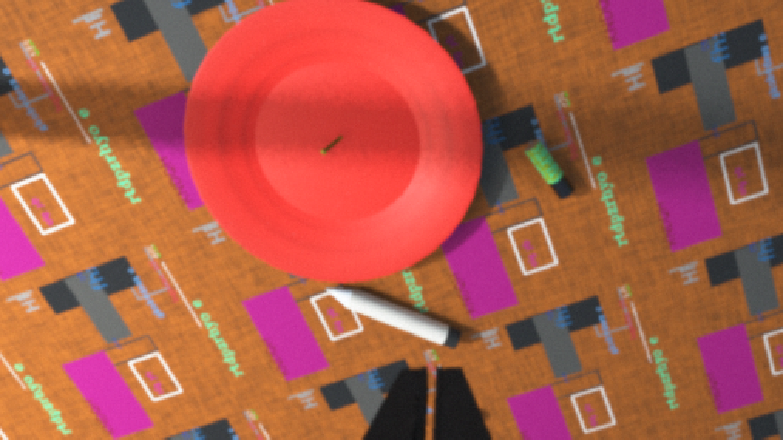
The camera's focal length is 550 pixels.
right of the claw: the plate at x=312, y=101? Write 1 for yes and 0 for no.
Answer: 0
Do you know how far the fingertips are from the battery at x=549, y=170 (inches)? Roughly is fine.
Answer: Approximately 11 inches.
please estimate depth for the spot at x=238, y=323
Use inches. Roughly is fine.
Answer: Approximately 19 inches.
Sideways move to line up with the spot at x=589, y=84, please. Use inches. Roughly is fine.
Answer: Right by 4 inches.
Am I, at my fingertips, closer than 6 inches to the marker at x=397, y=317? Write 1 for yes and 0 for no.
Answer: 0
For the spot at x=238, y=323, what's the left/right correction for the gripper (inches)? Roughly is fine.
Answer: Left by 7 inches.
